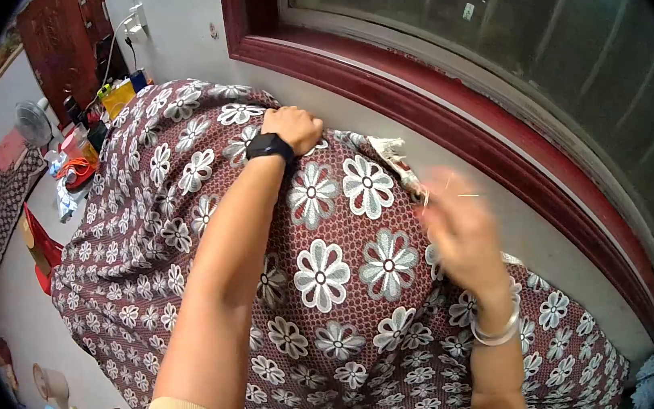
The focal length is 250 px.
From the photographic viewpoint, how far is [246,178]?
0.268 meters

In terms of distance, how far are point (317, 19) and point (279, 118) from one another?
0.669ft

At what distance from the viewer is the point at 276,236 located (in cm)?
32.7

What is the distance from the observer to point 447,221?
0.216 m

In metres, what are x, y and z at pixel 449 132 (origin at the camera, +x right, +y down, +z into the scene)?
(0.155, -0.092, 0.277)

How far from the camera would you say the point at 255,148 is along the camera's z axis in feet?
1.020

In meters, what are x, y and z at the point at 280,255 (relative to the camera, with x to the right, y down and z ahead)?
(-0.062, 0.068, 0.323)

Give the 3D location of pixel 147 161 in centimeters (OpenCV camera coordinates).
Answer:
(-40.0, -9.5, 43.7)

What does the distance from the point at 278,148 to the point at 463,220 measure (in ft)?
0.780

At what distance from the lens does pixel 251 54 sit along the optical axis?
0.378 meters

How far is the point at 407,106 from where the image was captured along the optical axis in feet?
0.954

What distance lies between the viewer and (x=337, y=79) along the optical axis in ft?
1.068

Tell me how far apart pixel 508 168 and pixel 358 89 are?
22.9 cm

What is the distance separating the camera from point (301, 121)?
36.4 centimetres

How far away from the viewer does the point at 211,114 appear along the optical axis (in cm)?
40.4

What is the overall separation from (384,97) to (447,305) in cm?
33.3
